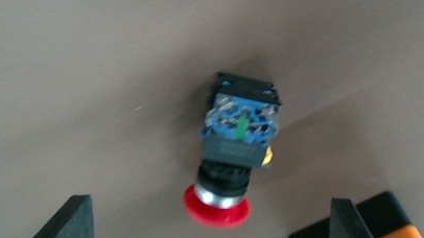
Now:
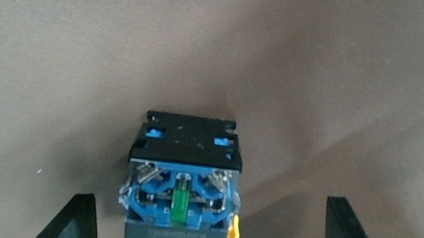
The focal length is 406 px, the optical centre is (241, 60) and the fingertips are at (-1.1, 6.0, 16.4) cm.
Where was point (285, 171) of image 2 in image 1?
[300, 120]
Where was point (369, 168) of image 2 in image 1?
[353, 122]
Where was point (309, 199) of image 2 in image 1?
[313, 141]
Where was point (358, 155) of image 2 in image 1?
[348, 112]
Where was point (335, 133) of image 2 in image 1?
[334, 96]
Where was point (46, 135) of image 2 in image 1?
[147, 82]
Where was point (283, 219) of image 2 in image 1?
[295, 154]
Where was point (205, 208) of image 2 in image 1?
[256, 130]
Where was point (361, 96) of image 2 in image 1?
[352, 72]
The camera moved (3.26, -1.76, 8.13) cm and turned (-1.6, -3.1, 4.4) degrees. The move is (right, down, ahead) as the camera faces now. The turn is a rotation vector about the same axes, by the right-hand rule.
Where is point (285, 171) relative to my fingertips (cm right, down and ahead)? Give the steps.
Match in image 1: (300, 120)
Lens distortion: small
Corrected for the turn = (300, 120) rotated by (1.6, 3.1, -4.4) degrees = (326, 103)
Disparity in y = 103 − 171 = -68 px
Pixels from centre = 103 − 60 = 43 px
Depth = (focal length × move down − pixels from centre × move ahead) ÷ disparity = (406 × (-1.76) − 43 × 8.13) ÷ (-68) = (-714.56 − 349.59) ÷ (-68) = -1064.15 ÷ (-68) = 15.6 cm
Right of the camera = (x − centre x) × depth ÷ focal length = (285 − 241) × 15.6 ÷ 406 = 1.7 cm
Down from the camera = (y − centre y) × depth ÷ focal length = (171 − 60) × 15.6 ÷ 406 = 4.3 cm
From the fingertips = (right, down, depth) − fingertips = (1.7, 4.3, 15.6) − (-1.1, 6.0, 16.4) = (2.8, -1.7, -0.8) cm
Is that point where the fingertips would close? maybe
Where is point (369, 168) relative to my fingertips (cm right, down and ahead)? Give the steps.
Match in image 1: (353, 122)
Lens distortion: small
Corrected for the turn = (353, 122) rotated by (1.6, 3.1, -4.4) degrees = (381, 102)
Disparity in y = 102 − 168 = -66 px
Pixels from centre = 102 − 60 = 42 px
Depth = (focal length × move down − pixels from centre × move ahead) ÷ disparity = (406 × (-1.76) − 42 × 8.13) ÷ (-66) = (-714.56 − 341.46) ÷ (-66) = -1056.02 ÷ (-66) = 16.0 cm
Right of the camera = (x − centre x) × depth ÷ focal length = (369 − 241) × 16.0 ÷ 406 = 5.0 cm
Down from the camera = (y − centre y) × depth ÷ focal length = (168 − 60) × 16.0 ÷ 406 = 4.3 cm
From the fingertips = (right, down, depth) − fingertips = (5.0, 4.3, 16.0) − (-1.1, 6.0, 16.4) = (6.1, -1.7, -0.4) cm
Is that point where the fingertips would close? no
